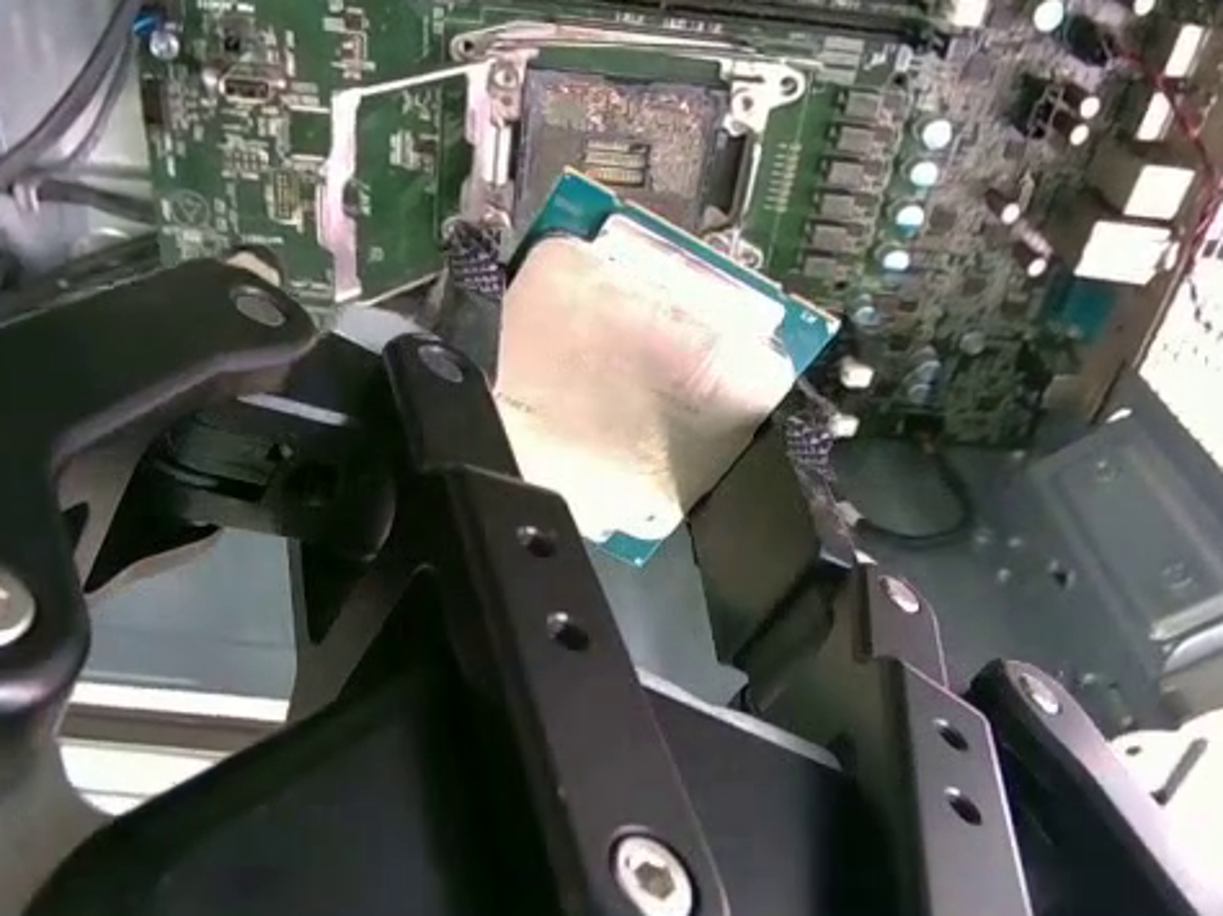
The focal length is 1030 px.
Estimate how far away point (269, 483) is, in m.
0.103
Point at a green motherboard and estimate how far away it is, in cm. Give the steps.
Pixel: (785, 39)
Edge pixels: (153, 139), (1087, 139)
Apparent size = 1087 − 153 = 934 px
Real size ≈ 27.6 cm
Depth = focal length × real size / apparent size = 1030 × 27.6 / 934 = 30.4 cm
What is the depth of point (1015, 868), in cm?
8.0
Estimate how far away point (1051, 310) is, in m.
0.336
